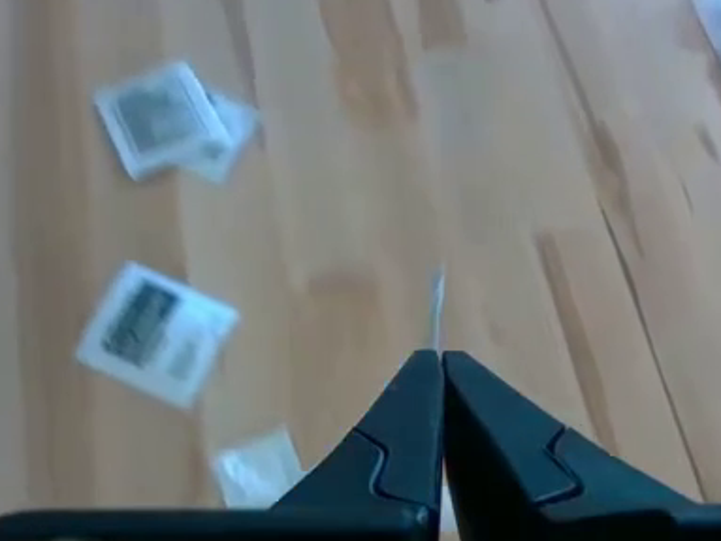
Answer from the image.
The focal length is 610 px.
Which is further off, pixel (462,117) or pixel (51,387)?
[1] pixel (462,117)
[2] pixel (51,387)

1

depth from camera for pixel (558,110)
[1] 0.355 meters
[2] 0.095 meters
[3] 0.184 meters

1

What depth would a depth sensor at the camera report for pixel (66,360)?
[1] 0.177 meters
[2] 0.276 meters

2

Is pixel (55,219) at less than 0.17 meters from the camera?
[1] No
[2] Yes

1

